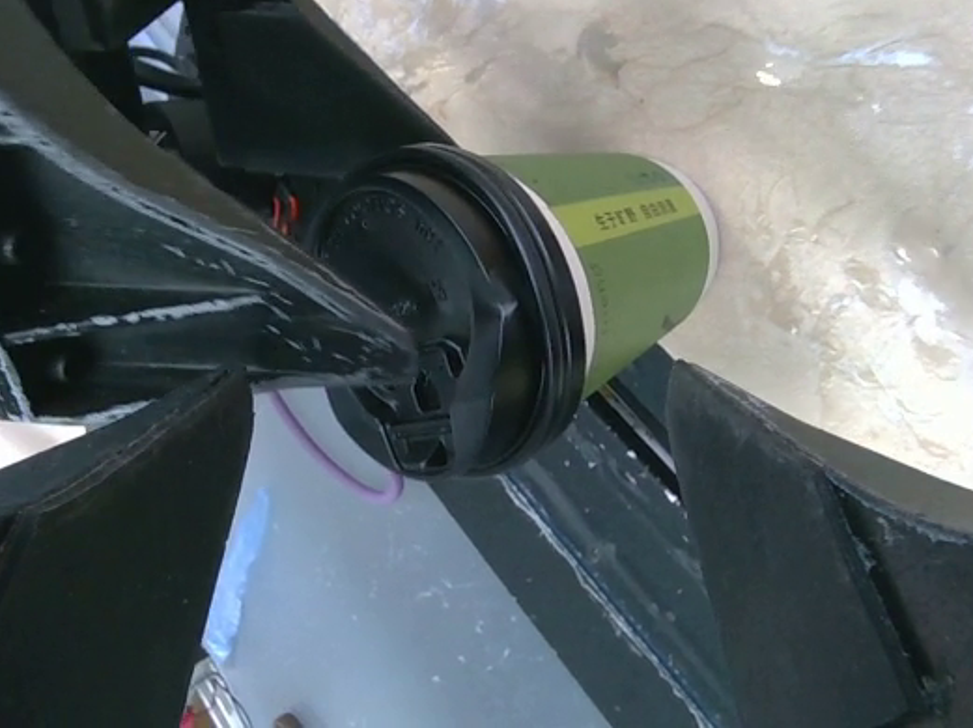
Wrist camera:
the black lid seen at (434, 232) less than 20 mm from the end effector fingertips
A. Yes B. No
B
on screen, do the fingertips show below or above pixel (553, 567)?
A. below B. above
B
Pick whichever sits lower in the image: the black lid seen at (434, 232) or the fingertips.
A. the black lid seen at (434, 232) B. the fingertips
B
